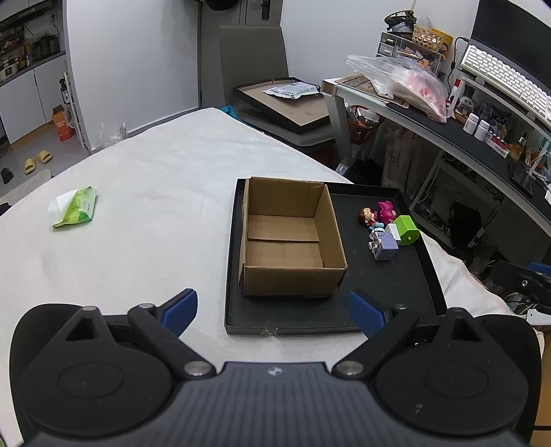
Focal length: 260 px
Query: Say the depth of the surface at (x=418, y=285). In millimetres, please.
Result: approximately 449 mm
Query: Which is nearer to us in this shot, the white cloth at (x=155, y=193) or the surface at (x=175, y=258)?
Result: the surface at (x=175, y=258)
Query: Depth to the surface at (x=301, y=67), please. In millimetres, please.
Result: approximately 1072 mm
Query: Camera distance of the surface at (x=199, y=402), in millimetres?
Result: approximately 44 mm
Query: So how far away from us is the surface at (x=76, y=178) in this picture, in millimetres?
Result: approximately 575 mm
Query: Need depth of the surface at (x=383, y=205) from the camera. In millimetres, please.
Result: approximately 553 mm
